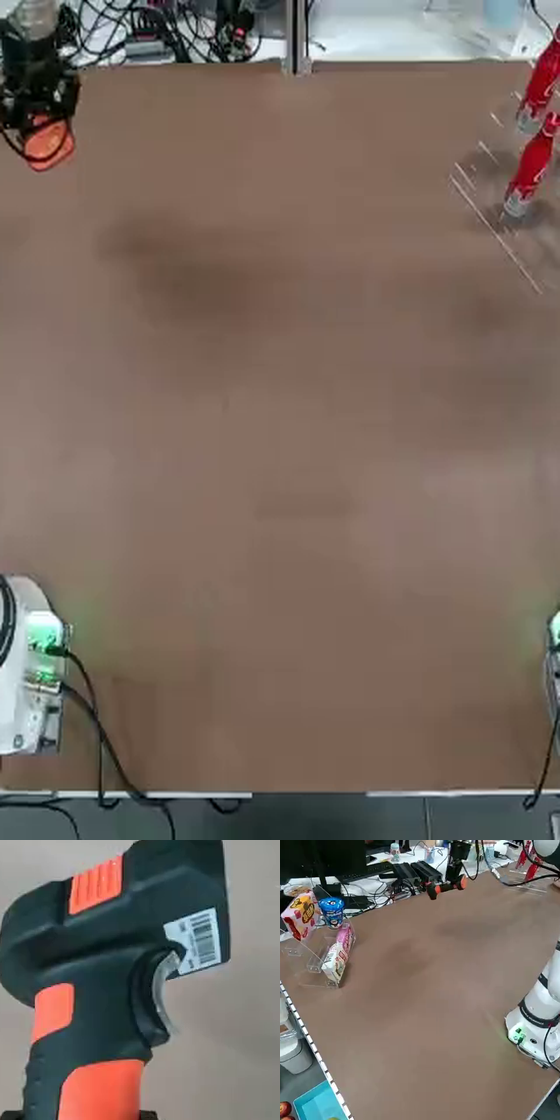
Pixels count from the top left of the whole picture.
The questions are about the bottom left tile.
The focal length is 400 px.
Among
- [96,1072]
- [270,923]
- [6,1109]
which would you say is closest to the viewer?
[96,1072]

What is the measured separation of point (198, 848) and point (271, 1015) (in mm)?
291

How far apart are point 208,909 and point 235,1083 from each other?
0.986 ft

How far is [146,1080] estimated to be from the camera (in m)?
0.424

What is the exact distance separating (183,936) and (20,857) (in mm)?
340

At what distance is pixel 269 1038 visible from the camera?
1.306 feet

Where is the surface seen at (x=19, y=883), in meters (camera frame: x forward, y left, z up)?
(0.437, 0.134, 0.108)

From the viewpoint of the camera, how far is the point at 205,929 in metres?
0.152

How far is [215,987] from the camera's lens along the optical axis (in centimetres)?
40.5

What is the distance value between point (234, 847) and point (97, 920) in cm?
28.9

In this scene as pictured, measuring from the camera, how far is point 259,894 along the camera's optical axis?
0.392m

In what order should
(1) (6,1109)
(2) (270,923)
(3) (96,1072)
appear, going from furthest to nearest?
(1) (6,1109) → (2) (270,923) → (3) (96,1072)

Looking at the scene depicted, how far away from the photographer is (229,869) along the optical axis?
0.396 metres

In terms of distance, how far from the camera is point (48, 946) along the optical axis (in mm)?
151

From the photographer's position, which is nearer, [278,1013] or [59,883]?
[59,883]

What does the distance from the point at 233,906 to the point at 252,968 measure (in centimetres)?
6.2

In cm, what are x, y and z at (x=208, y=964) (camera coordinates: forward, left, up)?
(16.6, -2.8, 0.6)

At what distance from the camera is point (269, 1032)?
0.398m

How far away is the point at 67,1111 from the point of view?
13.7cm

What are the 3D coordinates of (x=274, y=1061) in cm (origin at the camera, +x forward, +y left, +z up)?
(39.8, -13.1, -8.0)

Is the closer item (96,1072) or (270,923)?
(96,1072)

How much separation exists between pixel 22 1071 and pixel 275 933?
1.023ft
